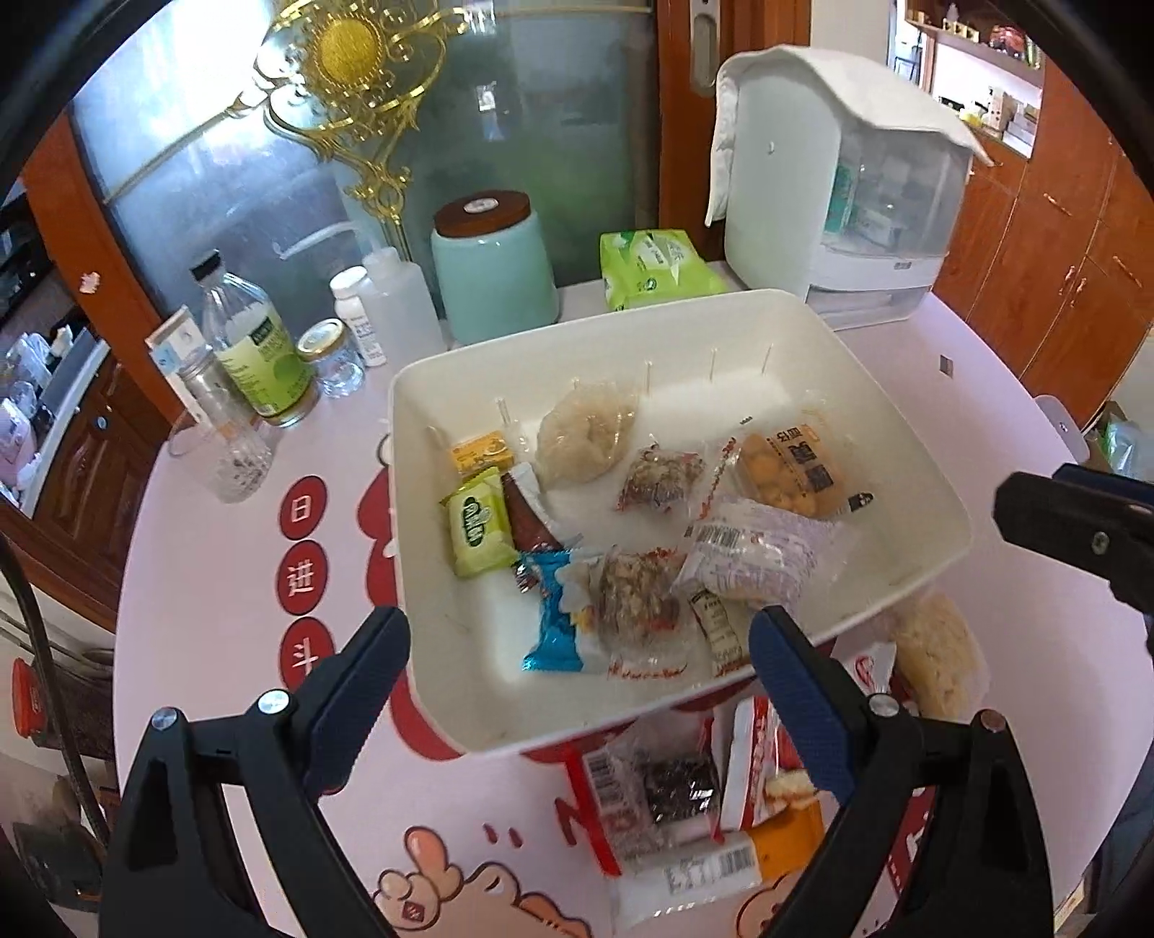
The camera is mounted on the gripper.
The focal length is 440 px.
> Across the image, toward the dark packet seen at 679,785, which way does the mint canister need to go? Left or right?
right
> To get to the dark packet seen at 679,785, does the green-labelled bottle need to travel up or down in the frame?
down
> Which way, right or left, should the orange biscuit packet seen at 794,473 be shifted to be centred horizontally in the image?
left
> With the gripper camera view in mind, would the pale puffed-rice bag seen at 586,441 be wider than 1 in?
yes
